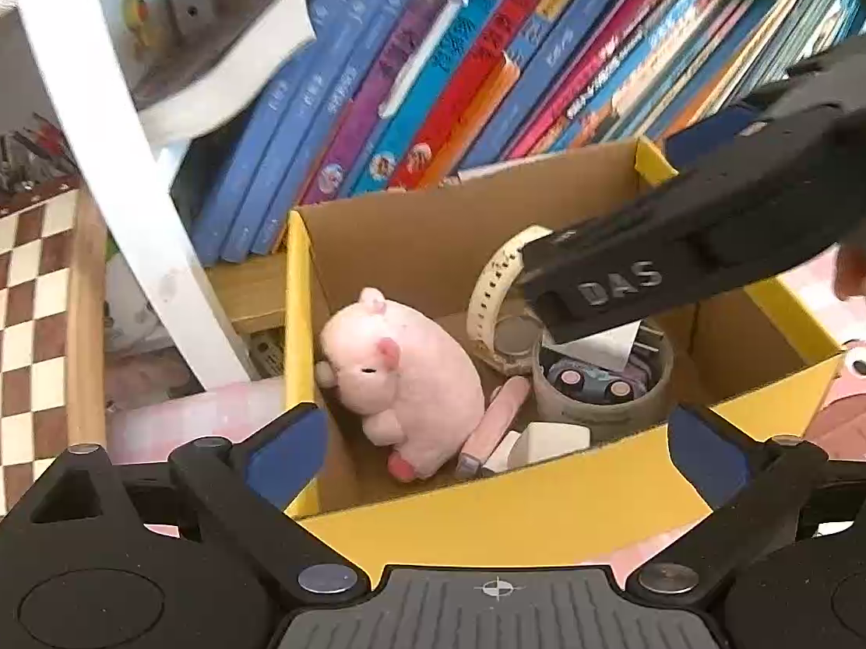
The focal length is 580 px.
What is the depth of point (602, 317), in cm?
13.4
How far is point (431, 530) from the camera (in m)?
0.209
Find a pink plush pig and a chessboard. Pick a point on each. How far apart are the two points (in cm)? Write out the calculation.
Pink plush pig: at (406, 377), depth ≈ 28.8 cm
Chessboard: at (17, 338), depth ≈ 28.1 cm
Gap in the image plane ≈ 26.8 cm
Depth gap = 28.8 - 28.1 = 0.7 cm
Total distance = √(gap in the image plane² + depth gap²) = √(26.8² + 0.7²) = 26.8 cm
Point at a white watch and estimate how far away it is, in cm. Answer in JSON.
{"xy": [492, 292], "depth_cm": 33.9}
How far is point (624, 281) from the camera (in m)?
0.126
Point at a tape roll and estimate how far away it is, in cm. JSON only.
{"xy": [601, 401], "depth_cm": 31.3}
